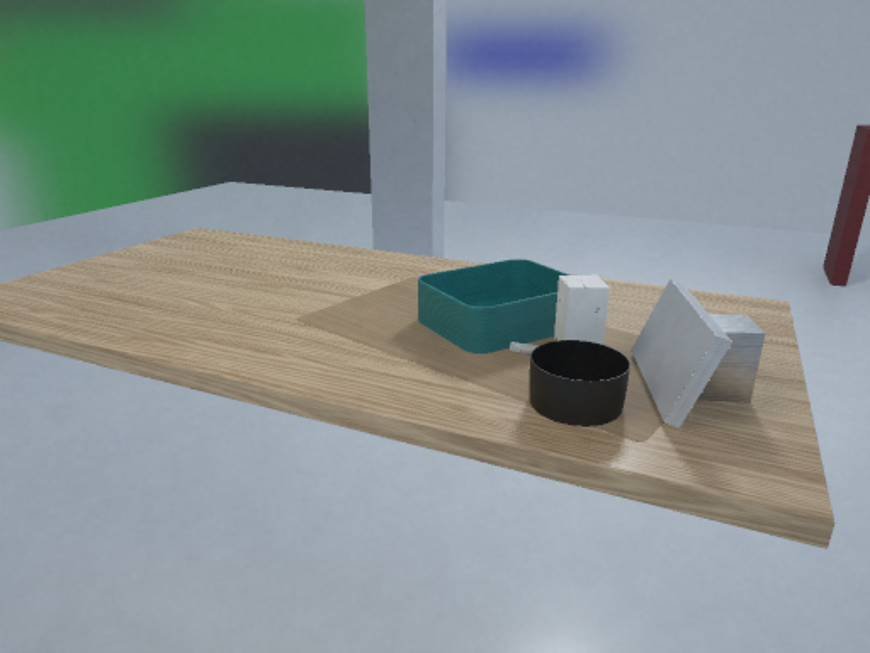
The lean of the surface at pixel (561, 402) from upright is 2°.
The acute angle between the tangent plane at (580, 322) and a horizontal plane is 90°.
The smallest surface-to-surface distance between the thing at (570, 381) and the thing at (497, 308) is 0.10 m.
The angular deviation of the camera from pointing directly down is 68°.
